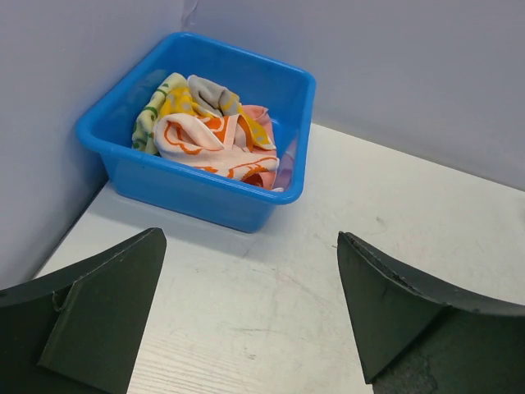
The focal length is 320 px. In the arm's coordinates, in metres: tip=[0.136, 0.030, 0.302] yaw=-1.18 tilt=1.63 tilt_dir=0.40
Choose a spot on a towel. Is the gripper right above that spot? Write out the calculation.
Towel: at (216, 145)
Going straight down, the gripper lands at: (194, 386)
Offset right in the picture ≈ -0.021 m, after correcting for the viewing angle (in raw pixels, the point is right of the landing spot)
Offset up in the picture ≈ 0.318 m
Picture right, in the arm's axes = (cos(yaw), sin(yaw)) = (cos(-1.18), sin(-1.18)) = (0.381, -0.925)
Picture up, in the arm's axes = (-sin(yaw), cos(yaw)) = (0.925, 0.381)
Move = offset right × picture right + offset up × picture up = -0.021 × (0.381, -0.925) + 0.318 × (0.925, 0.381) = (0.286, 0.141) m
Target = tip + move = (0.136, 0.030) + (0.286, 0.141) = (0.422, 0.171) m
Distance to move = √(0.286² + 0.141²) = 0.319 m
Lined up (within 0.02 m)? 0.319 ≥ 0.02, so no
